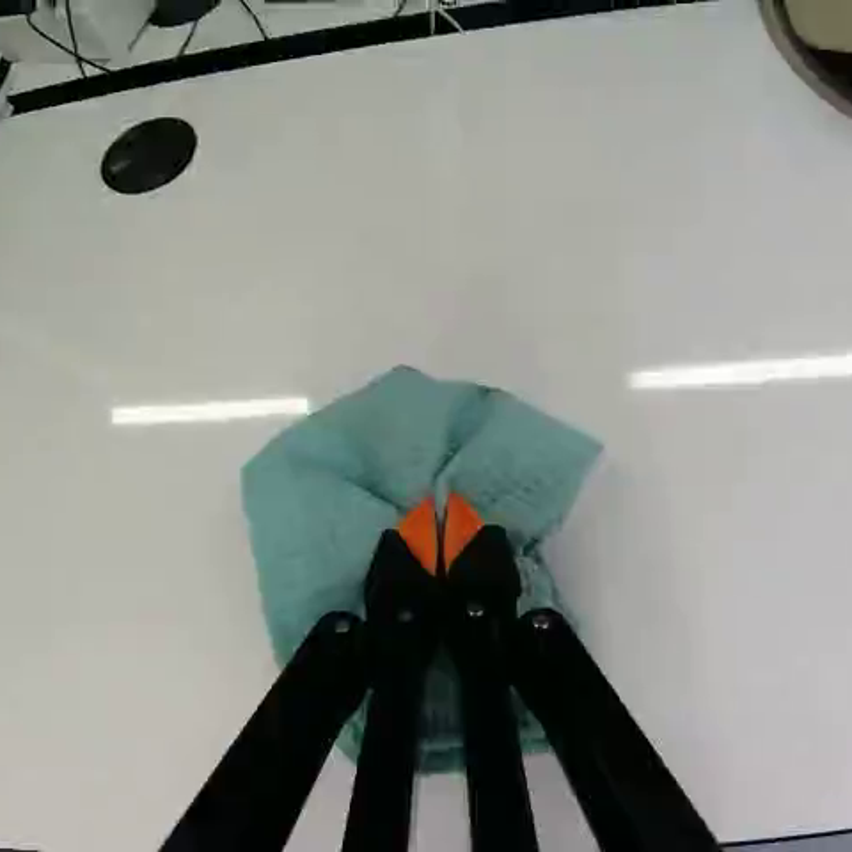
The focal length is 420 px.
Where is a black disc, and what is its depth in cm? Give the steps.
Location: (149, 155)
Edges: (103, 178), (195, 132)
Size in pixels = sqrt((195 - 103)**2 + (178 - 132)**2) = 103 px
Real size ~ 8.6 cm
Distance from the camera = focal length * real size / size in pixels = 420 * 8.6 / 103 = 35.1 cm
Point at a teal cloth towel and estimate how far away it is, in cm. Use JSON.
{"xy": [414, 435], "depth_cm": 17.3}
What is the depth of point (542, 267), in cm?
28.2
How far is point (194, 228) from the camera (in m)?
0.323
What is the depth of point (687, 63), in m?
0.328
